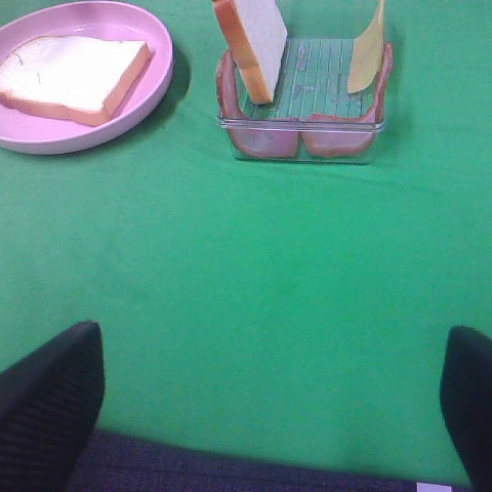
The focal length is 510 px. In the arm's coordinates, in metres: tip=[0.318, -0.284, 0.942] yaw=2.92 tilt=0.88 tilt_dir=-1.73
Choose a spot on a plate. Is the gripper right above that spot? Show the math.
Plate: at (14, 130)
Where the gripper would land: (293, 455)
Offset right in the picture ≈ -0.249 m
Offset up in the picture ≈ 0.280 m
Picture right, in the arm's axes = (cos(yaw), sin(yaw)) = (cos(2.92), sin(2.92)) = (-0.976, 0.220)
Picture up, in the arm's axes = (-sin(yaw), cos(yaw)) = (-0.220, -0.976)
Move = offset right · picture right + offset up · picture up = -0.249 · (-0.976, 0.220) + 0.280 · (-0.220, -0.976) = (0.181, -0.328) m
New position = tip + move = (0.318, -0.284) + (0.181, -0.328) = (0.499, -0.612) m
Distance to move = √(0.181² + (-0.328)²) = 0.375 m
Lined up (within 0.02 m)? 0.375 ≥ 0.02, so no
